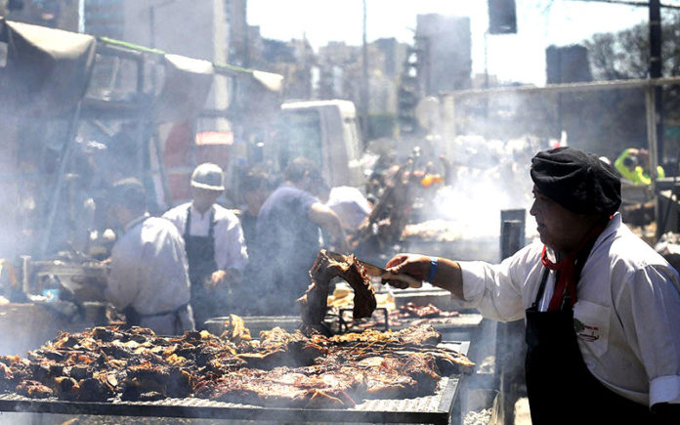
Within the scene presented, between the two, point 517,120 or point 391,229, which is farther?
point 517,120

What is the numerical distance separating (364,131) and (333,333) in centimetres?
3258

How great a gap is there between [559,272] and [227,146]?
9713 millimetres

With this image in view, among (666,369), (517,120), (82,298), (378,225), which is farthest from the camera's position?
(517,120)

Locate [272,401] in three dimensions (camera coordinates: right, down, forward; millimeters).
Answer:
(-351, 975, 3447)

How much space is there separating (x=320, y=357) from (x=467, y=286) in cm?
107

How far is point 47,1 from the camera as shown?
1150 cm

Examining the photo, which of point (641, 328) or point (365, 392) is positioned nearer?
point (641, 328)

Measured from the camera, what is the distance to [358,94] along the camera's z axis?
53750 mm

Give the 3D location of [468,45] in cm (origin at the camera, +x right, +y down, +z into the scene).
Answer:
(564, -733, 2927)

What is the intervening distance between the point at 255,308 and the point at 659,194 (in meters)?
8.25

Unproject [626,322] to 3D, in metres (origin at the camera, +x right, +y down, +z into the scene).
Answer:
(1.11, 0.43, 2.59)

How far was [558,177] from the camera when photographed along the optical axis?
274cm

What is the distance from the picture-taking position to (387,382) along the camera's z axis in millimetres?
3635

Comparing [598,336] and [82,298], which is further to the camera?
[82,298]

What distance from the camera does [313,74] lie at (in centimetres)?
4500

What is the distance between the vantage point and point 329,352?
422 cm

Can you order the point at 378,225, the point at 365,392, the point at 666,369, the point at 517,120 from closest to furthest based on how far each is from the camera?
the point at 666,369 → the point at 365,392 → the point at 378,225 → the point at 517,120

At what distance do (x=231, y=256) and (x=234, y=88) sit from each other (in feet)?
17.8

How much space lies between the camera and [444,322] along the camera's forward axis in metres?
5.98

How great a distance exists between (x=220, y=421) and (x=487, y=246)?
629 centimetres

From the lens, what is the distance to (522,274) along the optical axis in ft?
11.0

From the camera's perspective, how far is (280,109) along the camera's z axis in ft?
40.9
